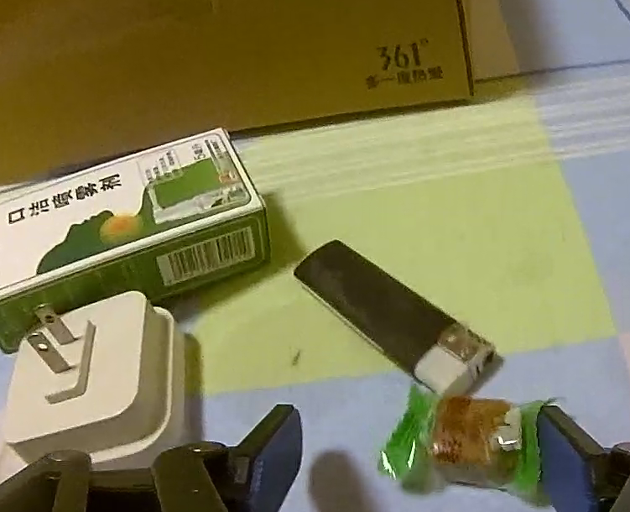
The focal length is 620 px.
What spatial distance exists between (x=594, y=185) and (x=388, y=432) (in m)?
0.130

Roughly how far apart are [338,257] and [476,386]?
0.235ft

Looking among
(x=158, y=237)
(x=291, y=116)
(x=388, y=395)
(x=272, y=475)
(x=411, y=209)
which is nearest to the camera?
(x=272, y=475)

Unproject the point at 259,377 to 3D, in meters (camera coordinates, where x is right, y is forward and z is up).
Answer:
(-0.019, 0.209, -0.041)

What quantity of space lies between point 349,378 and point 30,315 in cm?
11.9

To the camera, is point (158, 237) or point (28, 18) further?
point (28, 18)

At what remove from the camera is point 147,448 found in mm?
181

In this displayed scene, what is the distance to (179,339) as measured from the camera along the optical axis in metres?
0.217

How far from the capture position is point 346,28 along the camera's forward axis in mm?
278

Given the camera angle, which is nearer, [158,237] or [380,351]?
[380,351]

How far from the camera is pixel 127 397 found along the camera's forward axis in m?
0.179

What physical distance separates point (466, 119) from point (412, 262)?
0.096 m

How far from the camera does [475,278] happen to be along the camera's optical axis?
21.3 cm

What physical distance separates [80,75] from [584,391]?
11.41 inches

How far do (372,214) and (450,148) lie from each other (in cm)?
5.2

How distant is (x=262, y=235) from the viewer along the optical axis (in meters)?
0.239

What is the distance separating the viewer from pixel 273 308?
9.09 inches

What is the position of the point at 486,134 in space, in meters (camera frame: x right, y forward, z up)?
(0.077, 0.274, 0.055)

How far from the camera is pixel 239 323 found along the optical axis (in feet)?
0.755

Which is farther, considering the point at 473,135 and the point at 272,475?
the point at 473,135

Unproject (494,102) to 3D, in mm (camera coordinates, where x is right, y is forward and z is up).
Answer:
(86, 291, 75)

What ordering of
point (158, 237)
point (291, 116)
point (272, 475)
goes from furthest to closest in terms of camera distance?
1. point (291, 116)
2. point (158, 237)
3. point (272, 475)

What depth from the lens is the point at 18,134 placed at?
1.160ft
